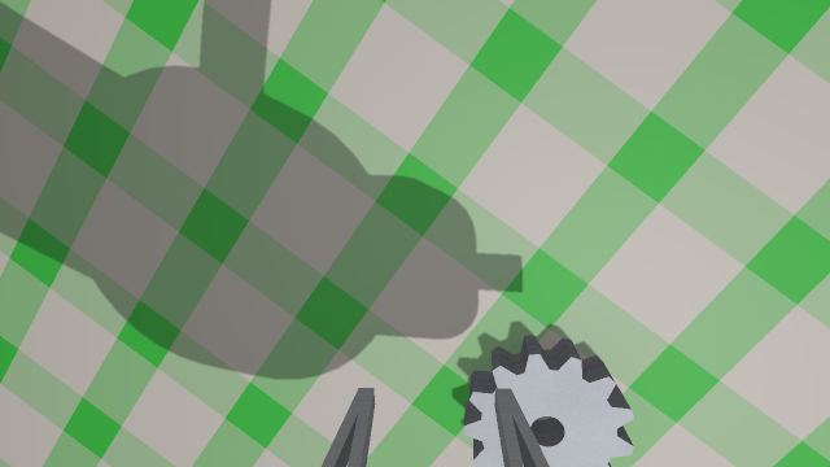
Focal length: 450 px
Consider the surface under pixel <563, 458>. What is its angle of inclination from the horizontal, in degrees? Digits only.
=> 0
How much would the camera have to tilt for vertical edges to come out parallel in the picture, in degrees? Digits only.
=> 77
